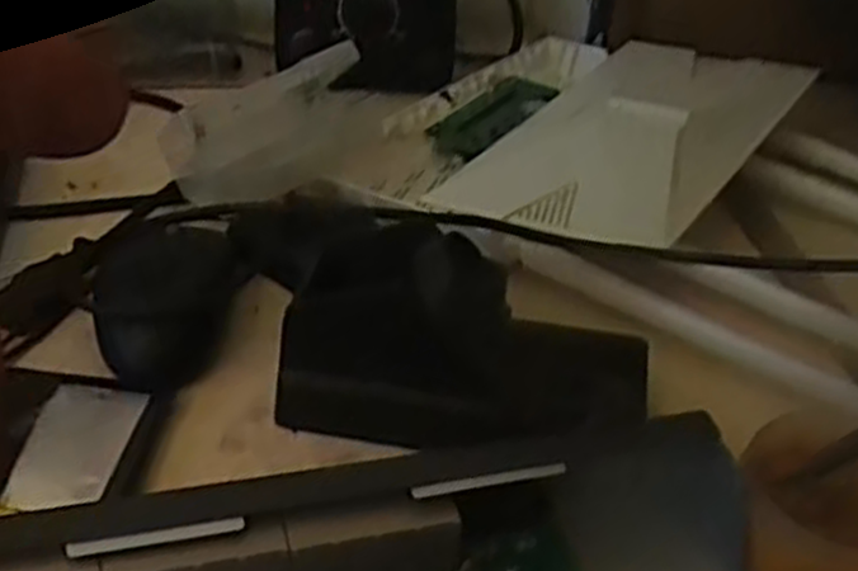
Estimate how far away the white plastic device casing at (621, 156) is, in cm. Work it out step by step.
Opposite edges: (424, 198), (816, 72)
Physical size ≈ 21.7 cm
Size in pixels = √((816 − 424)² + (198 − 72)²) = 412 px
Focal length ≈ 1020 px
Distance from the camera = focal length × physical size / size in pixels = 1020 × 21.7 / 412 = 53.7 cm
